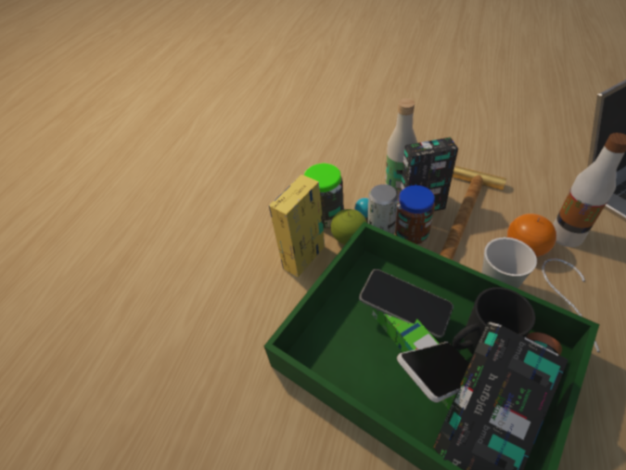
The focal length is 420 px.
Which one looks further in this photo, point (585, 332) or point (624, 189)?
point (624, 189)

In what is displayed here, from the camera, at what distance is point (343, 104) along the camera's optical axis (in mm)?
1196

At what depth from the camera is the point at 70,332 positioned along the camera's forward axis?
2.534 feet

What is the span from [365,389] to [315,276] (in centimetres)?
23.4

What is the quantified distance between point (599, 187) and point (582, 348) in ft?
0.898

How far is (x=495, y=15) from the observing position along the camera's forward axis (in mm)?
1496

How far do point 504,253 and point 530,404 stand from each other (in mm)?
277

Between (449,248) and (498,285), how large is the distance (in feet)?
0.447

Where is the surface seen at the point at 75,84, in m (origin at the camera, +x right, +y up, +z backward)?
(-0.815, 0.518, -1.417)

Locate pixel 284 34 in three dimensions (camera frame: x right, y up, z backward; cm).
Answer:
(-10.6, 74.5, -153.6)

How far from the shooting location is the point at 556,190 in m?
0.905

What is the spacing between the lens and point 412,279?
78.4cm

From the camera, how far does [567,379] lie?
0.617 meters

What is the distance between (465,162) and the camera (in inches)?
38.99

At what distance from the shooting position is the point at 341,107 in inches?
46.73

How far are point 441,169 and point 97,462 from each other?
0.753 metres

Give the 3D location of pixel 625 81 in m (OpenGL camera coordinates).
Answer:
(0.589, 0.289, -0.782)

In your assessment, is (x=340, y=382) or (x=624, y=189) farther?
(x=624, y=189)

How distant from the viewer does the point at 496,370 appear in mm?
535

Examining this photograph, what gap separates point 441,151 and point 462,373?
0.393m
